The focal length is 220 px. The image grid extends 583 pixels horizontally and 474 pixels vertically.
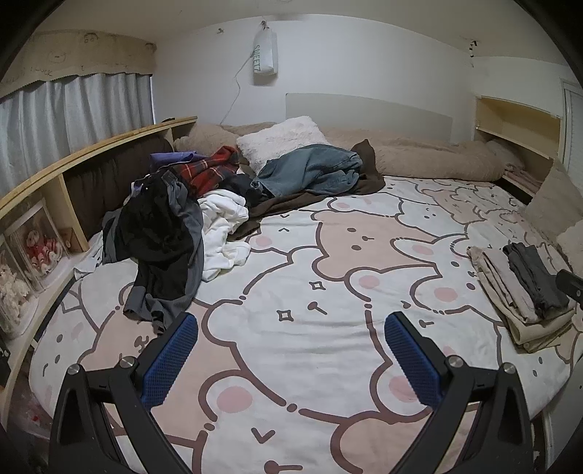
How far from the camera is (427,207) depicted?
0.70m

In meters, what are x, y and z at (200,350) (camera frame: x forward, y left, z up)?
(0.297, 0.133, -0.153)

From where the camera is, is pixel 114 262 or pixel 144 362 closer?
pixel 144 362

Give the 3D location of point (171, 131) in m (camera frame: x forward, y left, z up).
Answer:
(0.874, 0.577, 0.580)

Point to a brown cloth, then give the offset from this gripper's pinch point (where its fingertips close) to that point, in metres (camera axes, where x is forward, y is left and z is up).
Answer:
(368,179), offset (0.696, -0.319, 0.317)

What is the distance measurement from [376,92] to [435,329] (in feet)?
4.26

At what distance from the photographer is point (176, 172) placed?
0.48m

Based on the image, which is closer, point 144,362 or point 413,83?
point 144,362

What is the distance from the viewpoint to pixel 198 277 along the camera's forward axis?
1.370ft

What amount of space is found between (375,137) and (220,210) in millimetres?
932

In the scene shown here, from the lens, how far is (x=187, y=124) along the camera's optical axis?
1058 millimetres

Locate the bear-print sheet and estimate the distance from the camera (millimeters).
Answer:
[328, 276], 440 millimeters

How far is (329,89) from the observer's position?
3.354 feet

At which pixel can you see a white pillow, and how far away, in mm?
(280, 140), 839 mm

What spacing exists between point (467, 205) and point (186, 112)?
158.2 centimetres

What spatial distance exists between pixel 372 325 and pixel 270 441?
0.777 feet

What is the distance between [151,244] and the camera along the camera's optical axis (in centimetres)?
47.3

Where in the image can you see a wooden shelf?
(54, 175)

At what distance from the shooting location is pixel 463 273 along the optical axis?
41.3 centimetres

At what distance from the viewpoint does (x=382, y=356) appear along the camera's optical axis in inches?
11.13

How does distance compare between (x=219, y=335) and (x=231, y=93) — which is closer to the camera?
(x=219, y=335)
